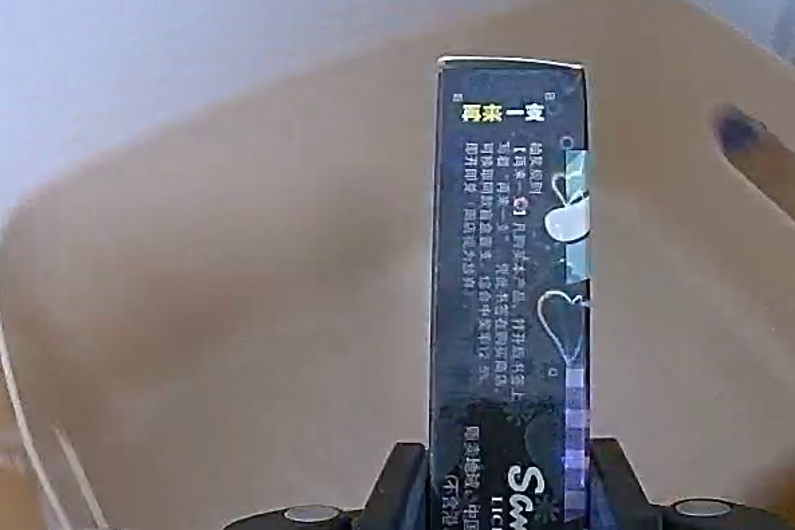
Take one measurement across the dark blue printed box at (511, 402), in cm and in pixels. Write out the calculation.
Real size: about 2.0 cm
Edges: (432, 402), (587, 403)
Size in the image = sqrt((587 - 432)^2 + (403 - 402)^2) = 155 px
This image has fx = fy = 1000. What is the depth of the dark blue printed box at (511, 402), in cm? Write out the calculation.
Depth = focal length * real size / size in the image = 1000 * 2.0 / 155 = 12.9 cm
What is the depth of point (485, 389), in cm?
12.9
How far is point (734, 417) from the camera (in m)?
0.40
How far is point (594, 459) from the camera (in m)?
0.13
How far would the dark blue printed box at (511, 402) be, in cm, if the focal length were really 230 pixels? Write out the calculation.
Depth = focal length * real size / size in the image = 230 * 2.0 / 155 = 3.0 cm
